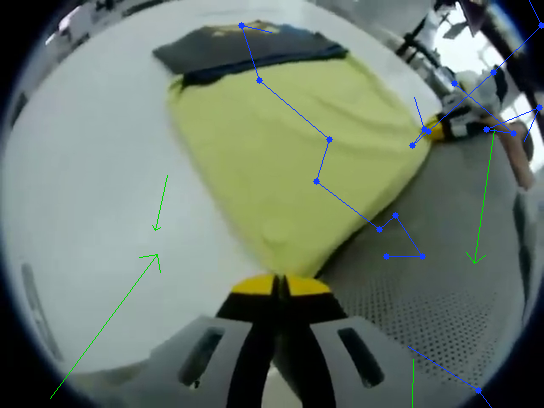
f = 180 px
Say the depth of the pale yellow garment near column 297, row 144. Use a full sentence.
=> The pale yellow garment near column 297, row 144 lies at roughly 0.160 metres from the camera.
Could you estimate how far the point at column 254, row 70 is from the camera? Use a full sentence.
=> The range from the camera to the point at column 254, row 70 is 0.185 metres.
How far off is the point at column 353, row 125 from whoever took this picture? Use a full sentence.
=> The estimated depth of the point at column 353, row 125 from the camera is 0.189 metres.
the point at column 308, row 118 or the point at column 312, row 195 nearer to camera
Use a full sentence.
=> For the point at column 308, row 118 versus the point at column 312, row 195, closer to the camera is the point at column 312, row 195.
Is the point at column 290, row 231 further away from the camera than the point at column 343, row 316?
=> yes
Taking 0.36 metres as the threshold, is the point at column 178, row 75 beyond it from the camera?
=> no
